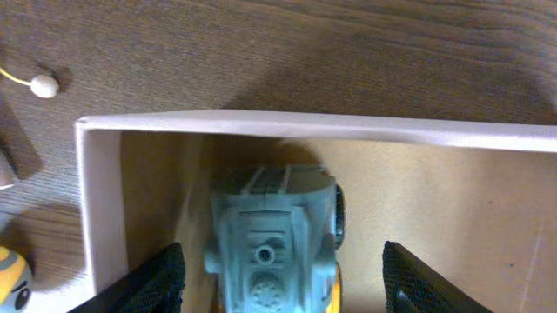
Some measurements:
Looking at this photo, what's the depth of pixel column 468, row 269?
16.3cm.
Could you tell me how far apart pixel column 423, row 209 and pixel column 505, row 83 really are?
7.9cm.
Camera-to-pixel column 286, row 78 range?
15.6cm.
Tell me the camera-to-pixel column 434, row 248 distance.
16.3cm.
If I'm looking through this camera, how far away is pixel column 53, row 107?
17.0cm.
